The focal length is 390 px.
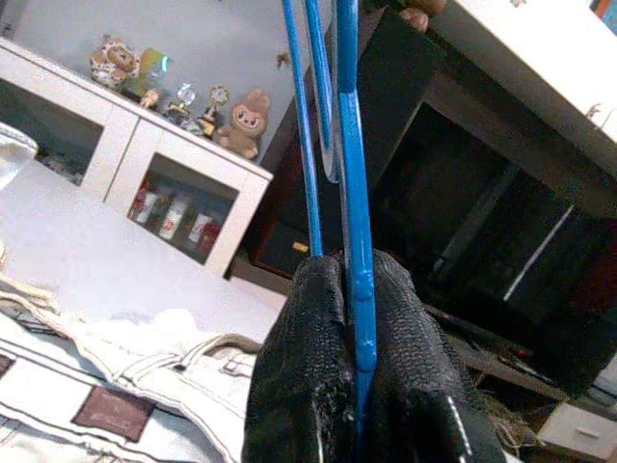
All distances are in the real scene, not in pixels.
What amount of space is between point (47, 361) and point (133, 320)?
0.183 m

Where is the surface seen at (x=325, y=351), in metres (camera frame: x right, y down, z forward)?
(0.003, 0.019, 0.061)

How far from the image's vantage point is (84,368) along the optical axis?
0.796 feet

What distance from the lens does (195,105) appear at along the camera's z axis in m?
1.229

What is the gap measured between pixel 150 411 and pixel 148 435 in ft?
0.051

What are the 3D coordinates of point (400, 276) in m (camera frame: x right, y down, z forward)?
(0.019, 0.010, 0.081)

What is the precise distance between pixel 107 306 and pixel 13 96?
751 millimetres

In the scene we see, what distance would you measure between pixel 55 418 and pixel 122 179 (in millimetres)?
837

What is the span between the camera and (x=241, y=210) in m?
1.055

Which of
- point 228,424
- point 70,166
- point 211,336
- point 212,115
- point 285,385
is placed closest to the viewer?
point 285,385

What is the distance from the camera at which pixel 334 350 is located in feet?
0.200

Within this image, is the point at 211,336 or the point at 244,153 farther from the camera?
the point at 244,153

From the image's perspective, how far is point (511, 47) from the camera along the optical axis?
4.079 ft

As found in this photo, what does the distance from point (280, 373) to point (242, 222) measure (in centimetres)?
101.8

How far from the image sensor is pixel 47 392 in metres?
0.223

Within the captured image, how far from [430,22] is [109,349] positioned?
1.455 metres

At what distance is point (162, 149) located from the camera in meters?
0.961

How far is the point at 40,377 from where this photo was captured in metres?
0.227

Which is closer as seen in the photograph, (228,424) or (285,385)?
(285,385)

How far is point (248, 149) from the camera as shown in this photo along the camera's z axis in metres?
1.277

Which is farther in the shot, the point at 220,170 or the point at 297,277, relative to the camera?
the point at 220,170

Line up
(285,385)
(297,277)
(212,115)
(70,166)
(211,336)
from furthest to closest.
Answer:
(212,115) > (70,166) > (211,336) > (297,277) > (285,385)

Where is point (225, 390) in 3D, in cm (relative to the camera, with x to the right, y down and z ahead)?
(-5.2, 10.2, 24.3)
